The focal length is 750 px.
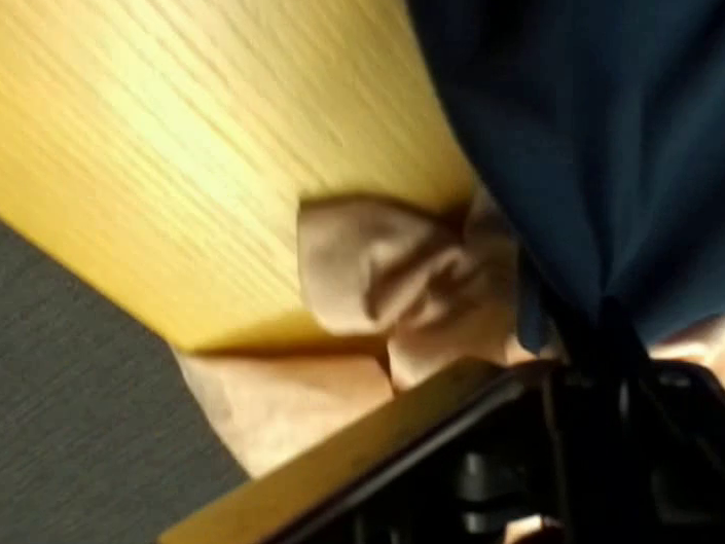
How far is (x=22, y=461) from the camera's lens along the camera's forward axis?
4.714ft

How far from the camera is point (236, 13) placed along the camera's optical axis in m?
0.207

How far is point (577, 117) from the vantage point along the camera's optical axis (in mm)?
166

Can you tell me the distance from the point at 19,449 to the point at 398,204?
54.11 inches

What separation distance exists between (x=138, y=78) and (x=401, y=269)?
0.303 ft

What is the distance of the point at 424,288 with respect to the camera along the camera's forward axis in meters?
0.236

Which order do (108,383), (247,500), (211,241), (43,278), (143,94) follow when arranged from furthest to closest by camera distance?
(108,383), (43,278), (211,241), (143,94), (247,500)

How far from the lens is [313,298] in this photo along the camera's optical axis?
248 mm

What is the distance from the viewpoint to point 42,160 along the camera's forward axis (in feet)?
0.757

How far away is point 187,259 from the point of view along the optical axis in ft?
0.818

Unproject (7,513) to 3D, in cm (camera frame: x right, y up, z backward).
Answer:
(-66.0, -45.6, -151.8)

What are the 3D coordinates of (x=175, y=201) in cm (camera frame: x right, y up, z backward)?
(-5.6, 2.2, -23.8)

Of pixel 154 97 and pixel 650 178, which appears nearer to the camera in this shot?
pixel 650 178

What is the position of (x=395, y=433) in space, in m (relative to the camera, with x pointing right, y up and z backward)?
(0.005, -0.024, -0.113)

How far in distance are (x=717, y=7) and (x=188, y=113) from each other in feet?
0.472

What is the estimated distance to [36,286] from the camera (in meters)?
1.219

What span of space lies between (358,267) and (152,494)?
140.6 centimetres

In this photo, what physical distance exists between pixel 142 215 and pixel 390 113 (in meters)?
0.082

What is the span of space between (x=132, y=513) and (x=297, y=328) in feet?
4.682

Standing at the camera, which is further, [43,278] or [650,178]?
[43,278]

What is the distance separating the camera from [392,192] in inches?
9.29

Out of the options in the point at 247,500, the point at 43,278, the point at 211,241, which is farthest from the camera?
the point at 43,278
